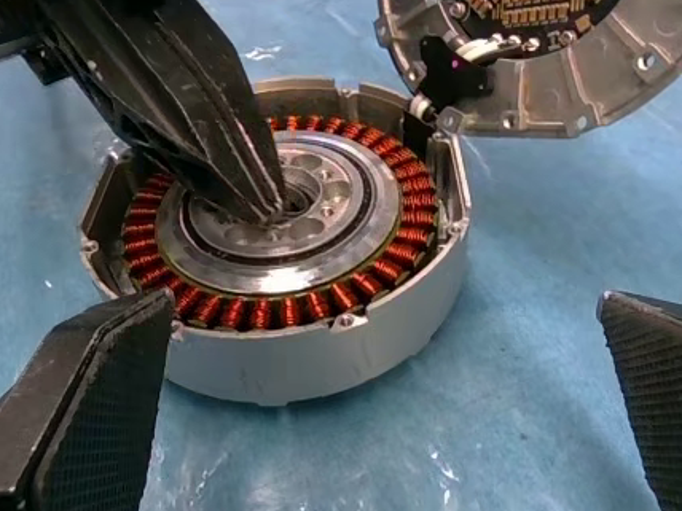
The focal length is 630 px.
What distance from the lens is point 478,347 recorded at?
15.3 cm

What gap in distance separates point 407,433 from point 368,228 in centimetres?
4.6

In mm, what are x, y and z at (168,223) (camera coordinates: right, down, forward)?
(-40, -7, 144)

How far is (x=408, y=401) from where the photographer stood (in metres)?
0.14

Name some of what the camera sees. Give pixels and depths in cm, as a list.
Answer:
- motor housing (287, 253): 13.4 cm

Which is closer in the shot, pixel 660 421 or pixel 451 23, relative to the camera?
pixel 660 421

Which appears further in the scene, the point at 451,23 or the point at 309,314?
the point at 451,23

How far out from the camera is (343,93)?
173 millimetres

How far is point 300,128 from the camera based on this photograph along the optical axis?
172 millimetres

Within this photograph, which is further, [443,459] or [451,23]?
[451,23]

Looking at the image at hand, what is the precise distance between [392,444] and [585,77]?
0.09 metres

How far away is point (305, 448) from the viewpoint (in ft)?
0.45

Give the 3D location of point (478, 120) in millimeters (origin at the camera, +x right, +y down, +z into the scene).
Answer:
(33, -32, 150)

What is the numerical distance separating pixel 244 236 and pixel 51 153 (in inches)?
4.84

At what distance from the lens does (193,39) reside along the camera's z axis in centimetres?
13.6

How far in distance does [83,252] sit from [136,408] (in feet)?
0.21

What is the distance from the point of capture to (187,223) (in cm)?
14.4

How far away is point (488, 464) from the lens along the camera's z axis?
13.3cm
